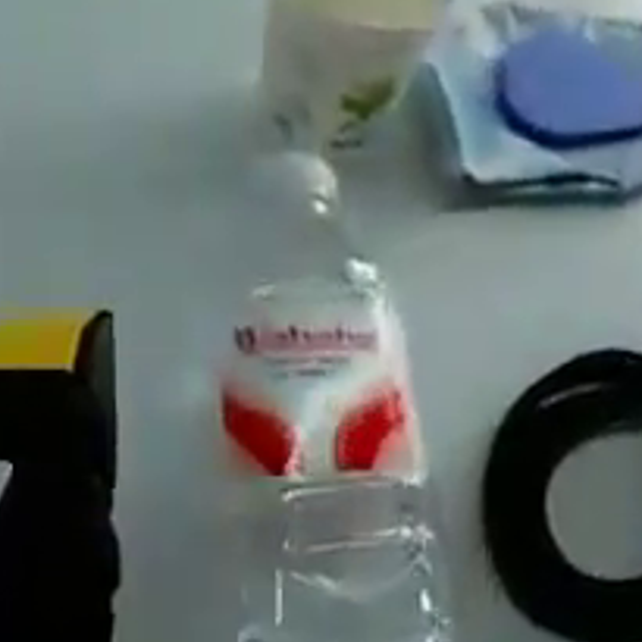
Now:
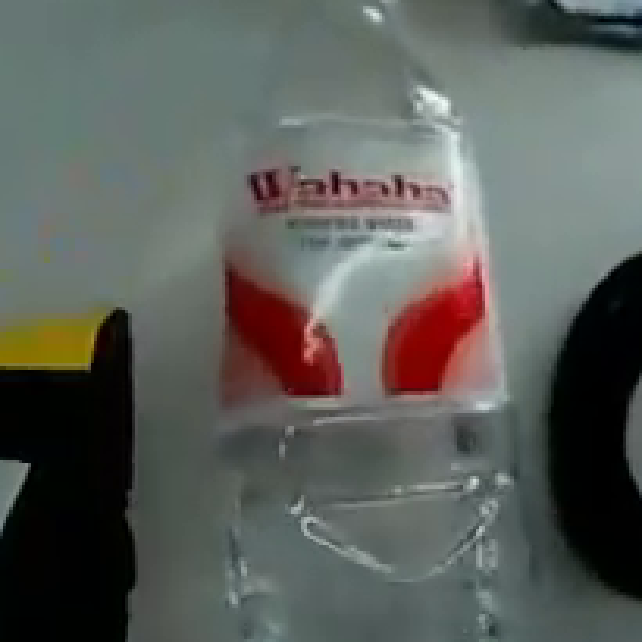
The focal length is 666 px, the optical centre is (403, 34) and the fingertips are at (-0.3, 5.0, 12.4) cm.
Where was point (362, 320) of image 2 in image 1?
[318, 423]
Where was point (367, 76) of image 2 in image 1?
[311, 252]
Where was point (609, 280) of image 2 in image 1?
[531, 391]
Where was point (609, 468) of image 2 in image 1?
[535, 539]
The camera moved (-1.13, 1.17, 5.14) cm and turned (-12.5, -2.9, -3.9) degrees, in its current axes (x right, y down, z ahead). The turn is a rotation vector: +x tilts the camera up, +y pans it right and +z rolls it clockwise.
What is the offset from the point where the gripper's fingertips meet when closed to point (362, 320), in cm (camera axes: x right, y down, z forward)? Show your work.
In image 1: (318, 423)
Lens distortion: too large to triangulate
Estimated depth ≈ 9.9 cm
Right of the camera ≈ -0.6 cm
Down from the camera ≈ 4.5 cm
From the fingertips = (right, down, depth) - fingertips = (-0.6, 4.5, 9.9) - (-0.3, 5.0, 12.4) = (-0.3, -0.5, -2.5) cm
Between the fingers? maybe
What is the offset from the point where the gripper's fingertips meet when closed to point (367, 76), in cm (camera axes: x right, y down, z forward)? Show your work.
In image 1: (311, 252)
Lens distortion: too large to triangulate
Estimated depth ≈ 14.0 cm
Right of the camera = (x - centre x) · depth / focal length = (367 - 403) · 14.0 / 666 = -0.8 cm
Down from the camera = (y - centre y) · depth / focal length = (76 - 34) · 14.0 / 666 = 0.9 cm
From the fingertips = (right, down, depth) - fingertips = (-0.8, 0.9, 14.0) - (-0.3, 5.0, 12.4) = (-0.5, -4.1, 1.6) cm
Between the fingers? no
